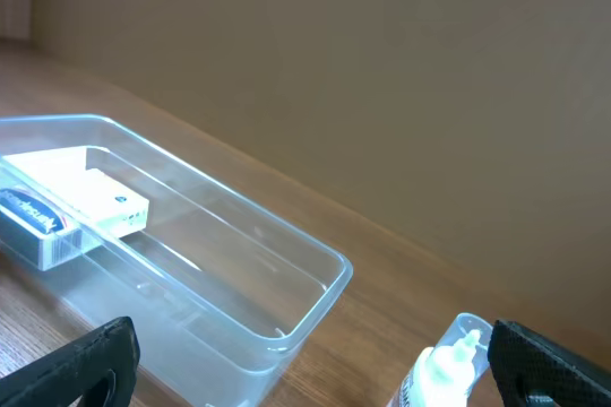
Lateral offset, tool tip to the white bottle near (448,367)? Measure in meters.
0.075m right
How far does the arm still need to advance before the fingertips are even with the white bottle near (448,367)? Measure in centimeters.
approximately 8.8cm
